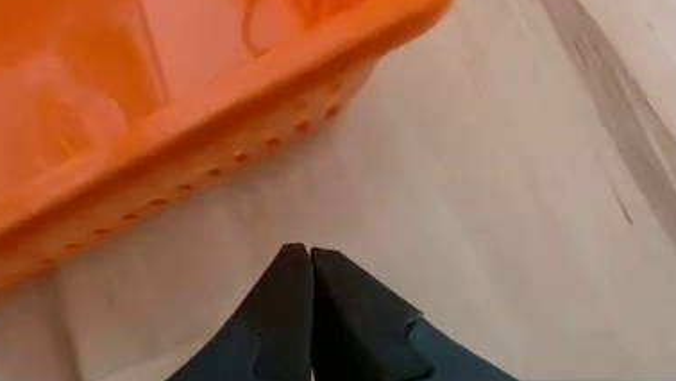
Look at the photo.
Looking at this photo, would you say point [469, 372] is nearer to the camera than point [263, 177]? Answer yes or no.
Yes
please estimate depth for point [650, 115]
Roughly 13.7 centimetres
From where this photo was taken, how far away is point [467, 6]?
Roughly 14.5 centimetres
Tell me the distance between the camera and point [215, 210].
Roughly 13.6 centimetres
Estimate the camera's range to point [356, 147].
Roughly 13.8 centimetres
Depth estimate for point [537, 188], please.
Roughly 13.5 centimetres
Based on this photo, what's the distance between point [537, 188] and point [356, 147]?
Roughly 4.1 centimetres
